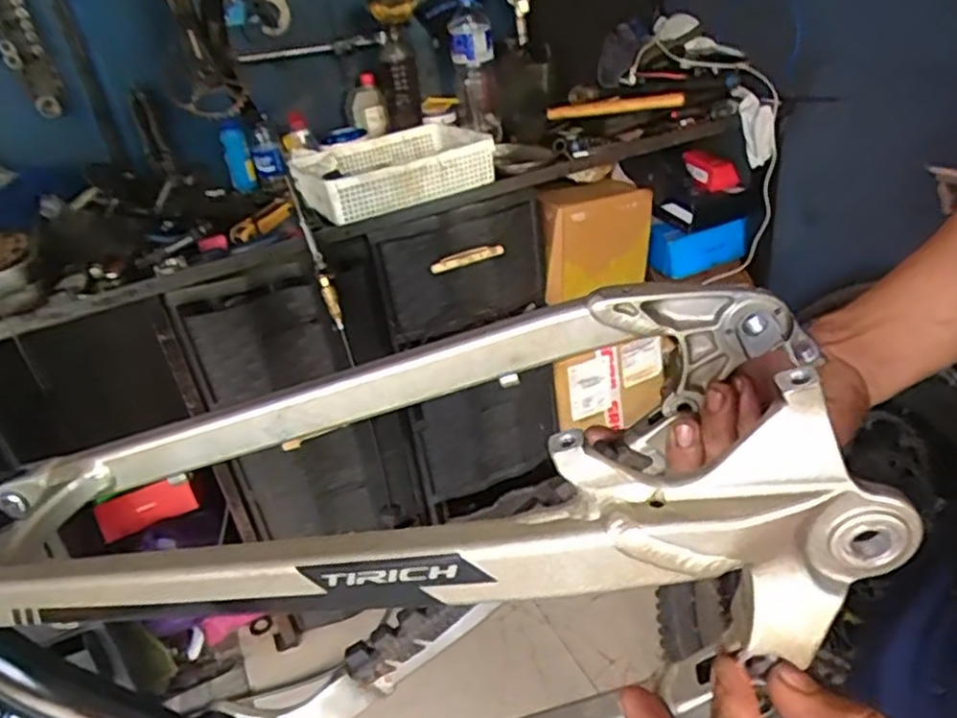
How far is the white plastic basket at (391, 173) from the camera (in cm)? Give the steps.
Endpoints: (296, 189), (494, 148)
Real size ≈ 37.8 cm
Apparent size = √((494 - 296)² + (189 - 148)²) = 202 px
Focal length ≈ 710 px
Depth = focal length × real size / apparent size = 710 × 37.8 / 202 = 132.9 cm
